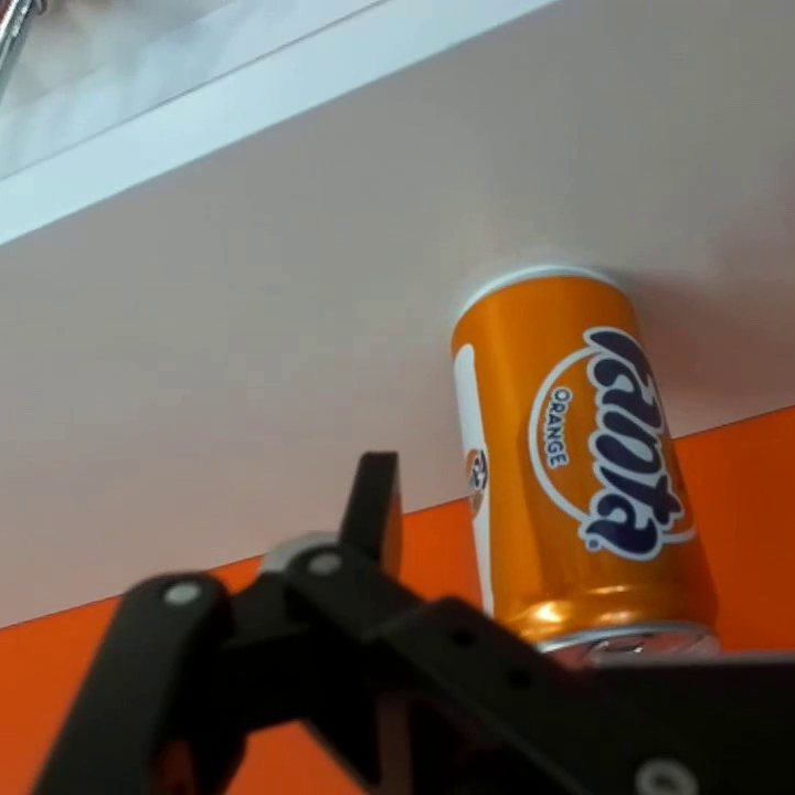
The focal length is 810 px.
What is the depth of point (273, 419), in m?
0.27
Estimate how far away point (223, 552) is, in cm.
35.4
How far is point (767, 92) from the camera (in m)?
0.18
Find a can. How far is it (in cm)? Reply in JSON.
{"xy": [569, 442], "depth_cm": 18.9}
